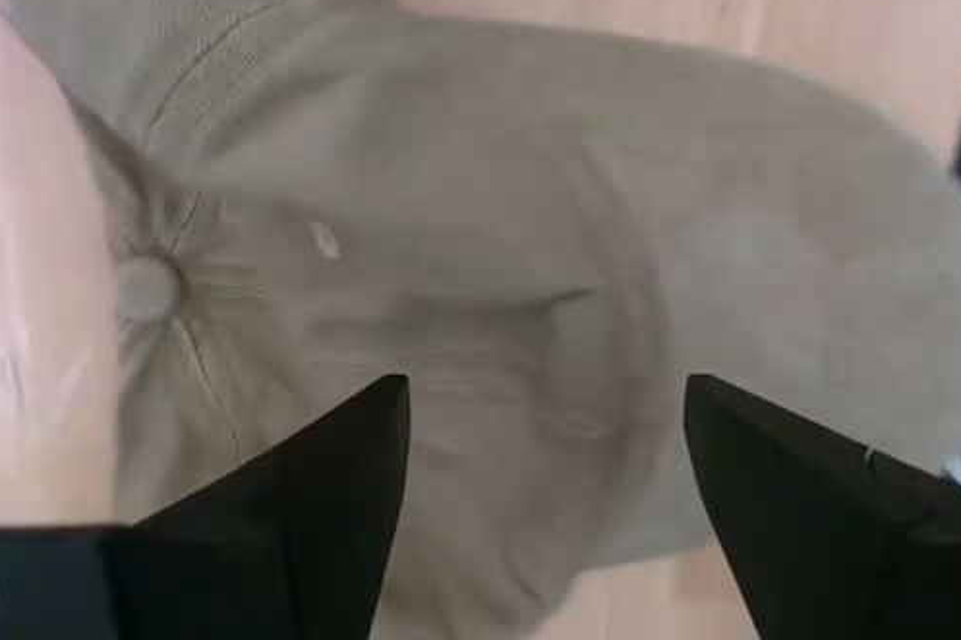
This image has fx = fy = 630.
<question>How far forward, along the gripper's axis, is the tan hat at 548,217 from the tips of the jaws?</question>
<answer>roughly 0.063 metres</answer>
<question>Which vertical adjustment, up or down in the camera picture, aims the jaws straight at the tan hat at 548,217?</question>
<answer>up</answer>
